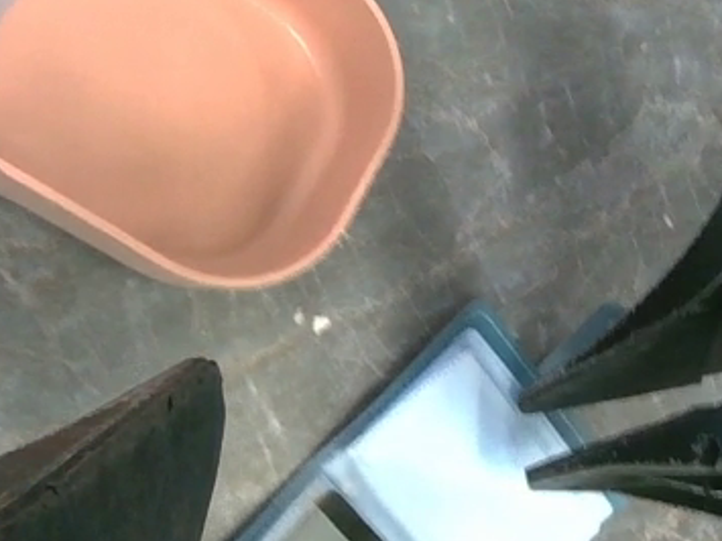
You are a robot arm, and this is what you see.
Operator: The point at (491, 41) or the point at (157, 62): which one is farther away from the camera?
Robot: Looks like the point at (491, 41).
Operator: Estimate how far from the lens the point at (3, 110) is. Give it in cm.
Robot: Somewhere near 25.7 centimeters.
Operator: What's the distance from my viewpoint to the point at (259, 220) (cm)?
Robot: About 28.5 centimeters.
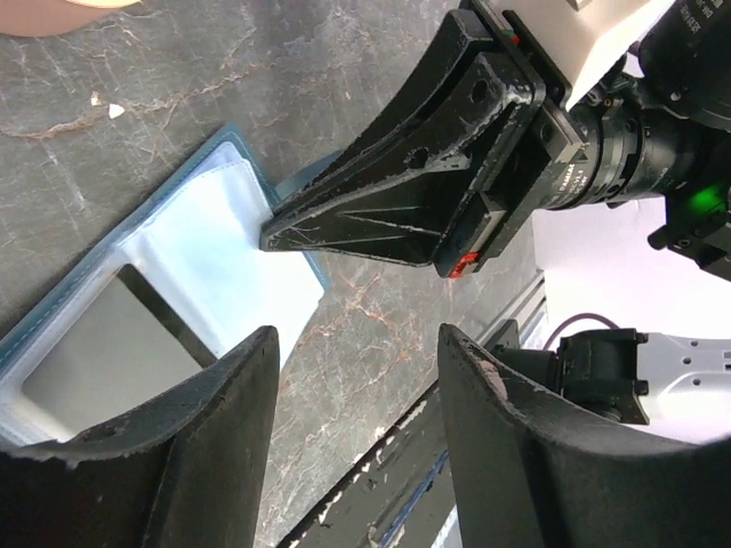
Operator: The point at (658, 172) or the point at (553, 325): which one is farther away from the camera?
Robot: Looks like the point at (553, 325).
Operator: Estimate how far from the lens the point at (700, 194) is. Give it in cm.
Robot: Somewhere near 22.9 centimeters.
Operator: What's the distance from my viewpoint to the point at (251, 340) (cm)?
Robot: About 12.9 centimeters.
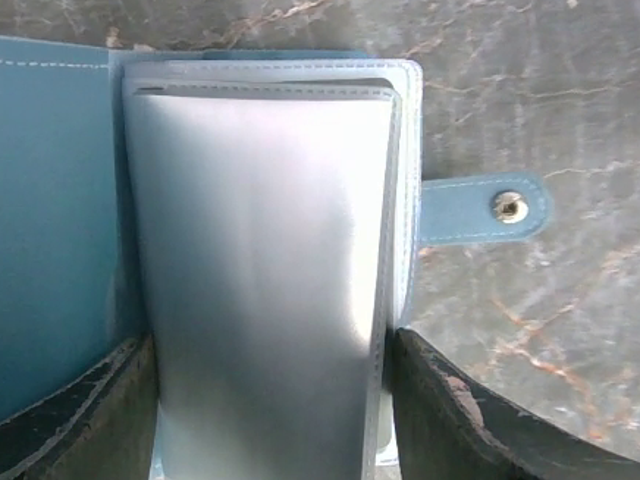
Operator: The point at (326, 19) or the point at (317, 333): which one is farther away from the camera?
Robot: Looks like the point at (326, 19).
Operator: Estimate how far from the lens the point at (533, 322) is. Give it in cm.
Robot: Somewhere near 25.6 centimeters.
Operator: What's the distance from my viewpoint to the point at (254, 206) (cm)?
Robot: About 12.3 centimeters.
